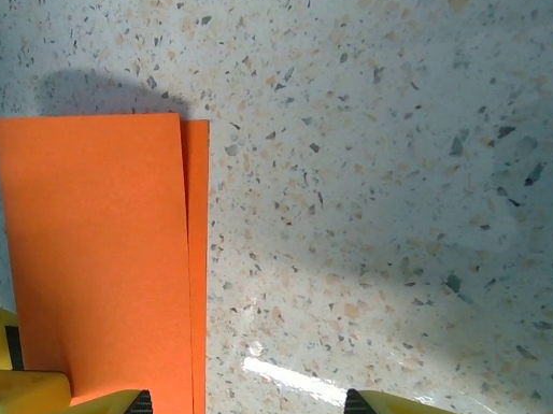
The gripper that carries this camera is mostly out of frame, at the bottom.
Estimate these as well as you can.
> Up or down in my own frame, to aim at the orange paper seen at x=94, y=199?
Seen from the hand camera, aiming at the orange paper seen at x=94, y=199 calls for a shift up.
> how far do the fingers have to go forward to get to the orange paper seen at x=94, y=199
In the pointing direction, the distance still to close between the jaws and the orange paper seen at x=94, y=199 is 7.5 cm.
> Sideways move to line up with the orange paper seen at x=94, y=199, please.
Measured sideways from the fingers, the position of the orange paper seen at x=94, y=199 is 5.5 cm left.
